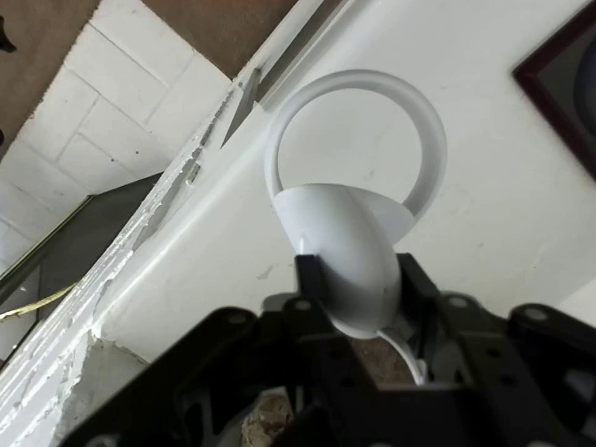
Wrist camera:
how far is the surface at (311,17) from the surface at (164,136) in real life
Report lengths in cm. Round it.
Estimated: 64 cm.
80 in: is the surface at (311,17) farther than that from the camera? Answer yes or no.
no
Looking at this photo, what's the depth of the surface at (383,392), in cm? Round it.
I'd estimate 9 cm.
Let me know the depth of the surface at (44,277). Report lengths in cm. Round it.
Estimated at 137 cm.
